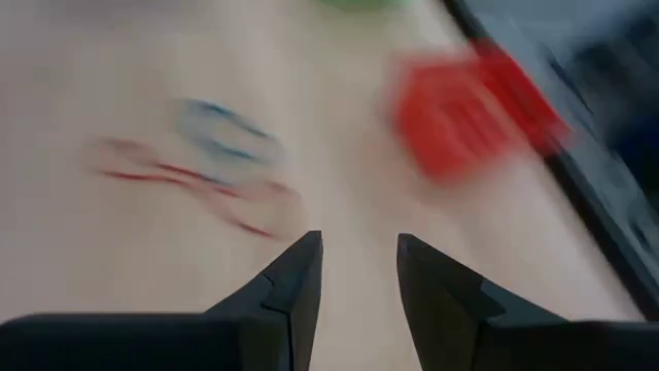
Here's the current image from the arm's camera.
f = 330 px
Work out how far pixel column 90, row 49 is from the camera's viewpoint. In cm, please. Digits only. 27.1
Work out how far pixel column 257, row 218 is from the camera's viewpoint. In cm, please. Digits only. 24.8
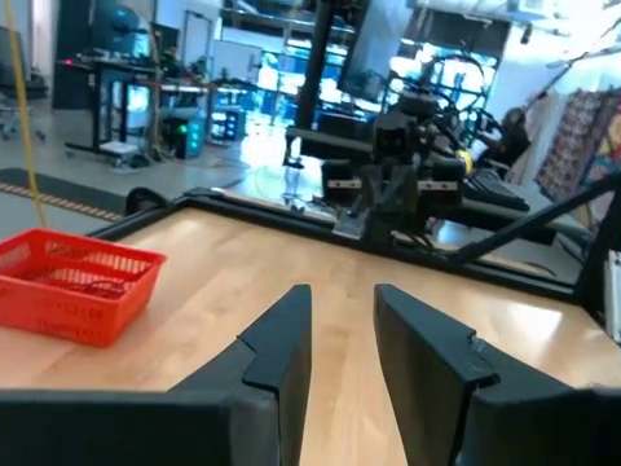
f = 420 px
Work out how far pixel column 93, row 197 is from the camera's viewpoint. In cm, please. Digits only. 320.9
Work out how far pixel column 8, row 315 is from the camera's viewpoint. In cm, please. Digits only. 36.0
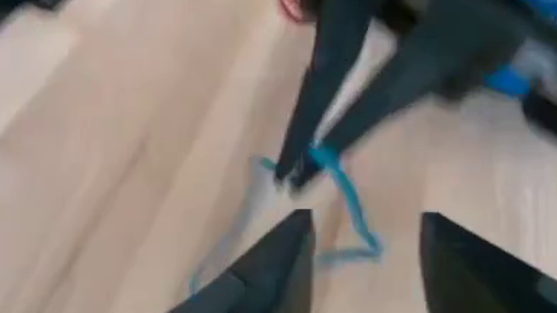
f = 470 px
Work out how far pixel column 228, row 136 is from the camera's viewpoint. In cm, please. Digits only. 28.2
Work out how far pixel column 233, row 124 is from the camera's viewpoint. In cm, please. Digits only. 28.7
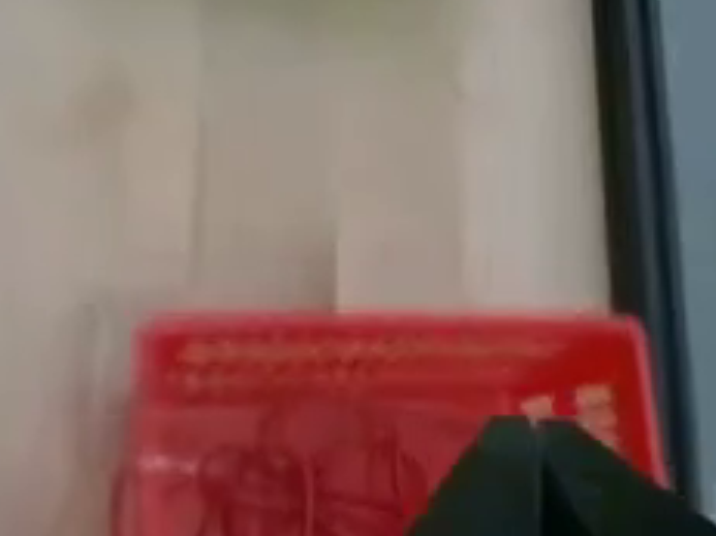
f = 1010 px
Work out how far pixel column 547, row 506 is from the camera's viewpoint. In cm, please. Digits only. 8.7
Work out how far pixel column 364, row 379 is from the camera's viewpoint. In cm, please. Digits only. 29.3
